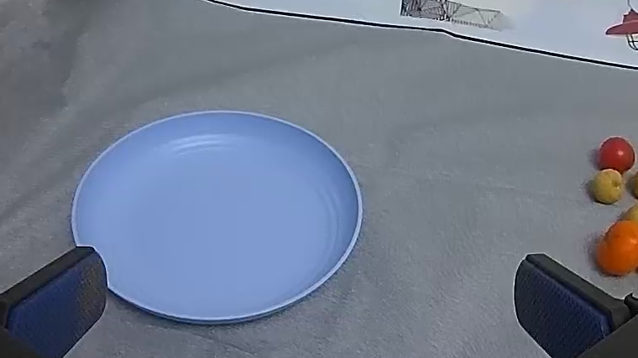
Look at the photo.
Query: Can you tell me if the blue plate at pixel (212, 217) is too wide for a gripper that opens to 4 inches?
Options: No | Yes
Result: Yes
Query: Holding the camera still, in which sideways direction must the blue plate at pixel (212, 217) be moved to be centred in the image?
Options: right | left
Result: right
